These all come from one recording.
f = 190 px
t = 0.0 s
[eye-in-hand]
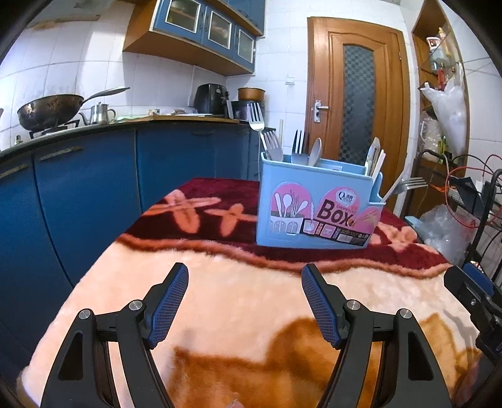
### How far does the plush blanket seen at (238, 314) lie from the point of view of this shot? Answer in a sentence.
The distance from the camera to the plush blanket seen at (238, 314) is 15.7 centimetres.

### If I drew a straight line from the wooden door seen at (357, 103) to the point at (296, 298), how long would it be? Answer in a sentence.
The real-world distance between the wooden door seen at (357, 103) and the point at (296, 298) is approximately 152.0 centimetres.

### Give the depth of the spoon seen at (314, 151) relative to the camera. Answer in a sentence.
The camera is separated from the spoon seen at (314, 151) by 24.3 centimetres.

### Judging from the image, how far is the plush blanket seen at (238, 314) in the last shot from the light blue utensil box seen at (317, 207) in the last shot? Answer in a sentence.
The light blue utensil box seen at (317, 207) in the last shot lies at a distance from the plush blanket seen at (238, 314) in the last shot of about 15.5 centimetres.

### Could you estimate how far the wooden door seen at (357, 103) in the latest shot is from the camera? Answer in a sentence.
Relative to the camera, the wooden door seen at (357, 103) in the latest shot sits at a depth of 109.8 centimetres.

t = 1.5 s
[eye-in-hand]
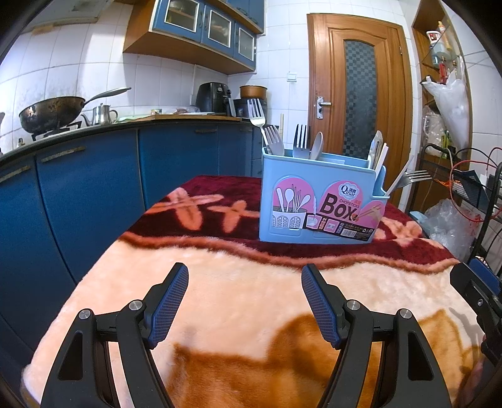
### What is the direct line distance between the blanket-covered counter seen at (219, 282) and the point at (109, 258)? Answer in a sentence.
The estimated distance from the point at (109, 258) to the blanket-covered counter seen at (219, 282) is 15.1 centimetres.

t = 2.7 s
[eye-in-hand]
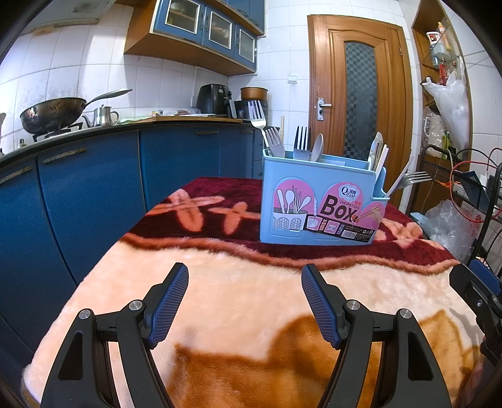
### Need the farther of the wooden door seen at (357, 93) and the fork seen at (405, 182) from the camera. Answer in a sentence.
Between the wooden door seen at (357, 93) and the fork seen at (405, 182), the one lying at greater depth is the wooden door.

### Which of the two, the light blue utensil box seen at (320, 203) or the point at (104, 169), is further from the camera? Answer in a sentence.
Looking at the light blue utensil box seen at (320, 203) and the point at (104, 169), the one further back is the point at (104, 169).

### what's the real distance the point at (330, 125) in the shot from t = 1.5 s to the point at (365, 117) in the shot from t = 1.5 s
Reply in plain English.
Straight-line distance, the point at (330, 125) in the shot from t = 1.5 s to the point at (365, 117) in the shot from t = 1.5 s: 29.3 centimetres.

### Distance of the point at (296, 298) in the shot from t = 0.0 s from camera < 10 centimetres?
No.

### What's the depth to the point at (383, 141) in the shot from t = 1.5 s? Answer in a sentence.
The point at (383, 141) in the shot from t = 1.5 s is at a depth of 111.1 centimetres.

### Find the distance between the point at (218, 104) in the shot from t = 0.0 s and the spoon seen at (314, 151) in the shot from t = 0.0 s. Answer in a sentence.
The spoon seen at (314, 151) in the shot from t = 0.0 s lies at a distance from the point at (218, 104) in the shot from t = 0.0 s of about 112.4 centimetres.

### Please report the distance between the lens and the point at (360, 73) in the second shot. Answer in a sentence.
The range from the camera to the point at (360, 73) in the second shot is 97.2 centimetres.

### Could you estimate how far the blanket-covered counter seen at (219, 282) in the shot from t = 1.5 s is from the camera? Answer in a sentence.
Looking through the camera, the blanket-covered counter seen at (219, 282) in the shot from t = 1.5 s is about 18.5 centimetres away.

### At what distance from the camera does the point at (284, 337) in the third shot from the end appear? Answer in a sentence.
Seen from the camera, the point at (284, 337) in the third shot from the end lies at a depth of 13.4 centimetres.

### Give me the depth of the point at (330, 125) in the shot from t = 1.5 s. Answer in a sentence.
The point at (330, 125) in the shot from t = 1.5 s has a depth from the camera of 123.7 centimetres.

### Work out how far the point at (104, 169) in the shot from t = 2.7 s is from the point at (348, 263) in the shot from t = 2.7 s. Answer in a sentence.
The distance separating the point at (104, 169) in the shot from t = 2.7 s and the point at (348, 263) in the shot from t = 2.7 s is roughly 67.6 centimetres.

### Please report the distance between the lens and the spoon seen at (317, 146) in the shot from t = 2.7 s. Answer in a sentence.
Along the camera's viewing axis, the spoon seen at (317, 146) in the shot from t = 2.7 s is 23.8 centimetres out.

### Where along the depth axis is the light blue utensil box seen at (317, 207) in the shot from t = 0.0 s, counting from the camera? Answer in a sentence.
The light blue utensil box seen at (317, 207) in the shot from t = 0.0 s has a depth from the camera of 23.1 centimetres.

